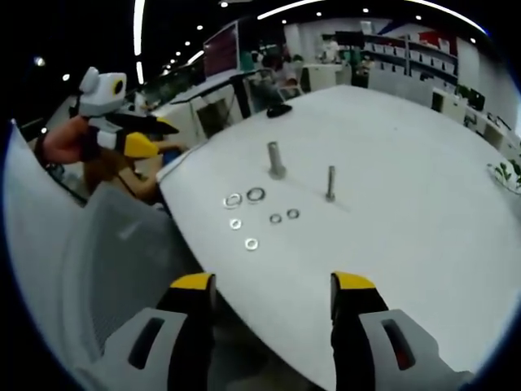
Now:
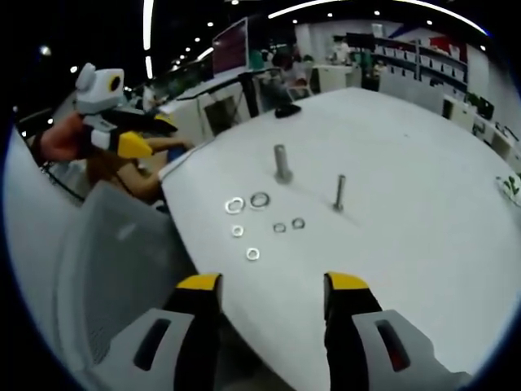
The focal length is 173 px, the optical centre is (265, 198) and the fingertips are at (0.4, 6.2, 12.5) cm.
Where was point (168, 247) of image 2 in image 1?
[168, 245]
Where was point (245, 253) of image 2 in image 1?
[244, 244]
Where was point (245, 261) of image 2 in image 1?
[244, 251]
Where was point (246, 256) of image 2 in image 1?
[245, 246]
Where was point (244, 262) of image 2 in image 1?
[244, 252]
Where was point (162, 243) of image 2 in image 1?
[162, 242]
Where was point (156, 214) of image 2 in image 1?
[157, 214]
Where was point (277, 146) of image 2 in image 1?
[270, 143]
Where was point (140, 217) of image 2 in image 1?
[141, 216]
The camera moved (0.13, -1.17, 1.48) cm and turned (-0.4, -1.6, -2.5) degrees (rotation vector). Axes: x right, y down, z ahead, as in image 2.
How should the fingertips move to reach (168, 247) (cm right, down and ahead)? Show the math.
Same point in image 1: (168, 245)
Lens distortion: too large to triangulate
Depth ≈ 24.5 cm
Right of the camera ≈ -16.2 cm
Down from the camera ≈ 8.0 cm
Offset = (right, down, depth) - fingertips = (-16.2, 8.0, 24.5) - (0.4, 6.2, 12.5) = (-16.6, 1.8, 12.0) cm
Between the fingers? no
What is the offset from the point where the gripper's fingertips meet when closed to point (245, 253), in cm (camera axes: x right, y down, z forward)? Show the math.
Same point in image 1: (244, 244)
Lens distortion: too large to triangulate
Depth ≈ 22.4 cm
Right of the camera ≈ -2.8 cm
Down from the camera ≈ 7.4 cm
Offset = (right, down, depth) - fingertips = (-2.8, 7.4, 22.4) - (0.4, 6.2, 12.5) = (-3.2, 1.2, 9.9) cm
Between the fingers? no
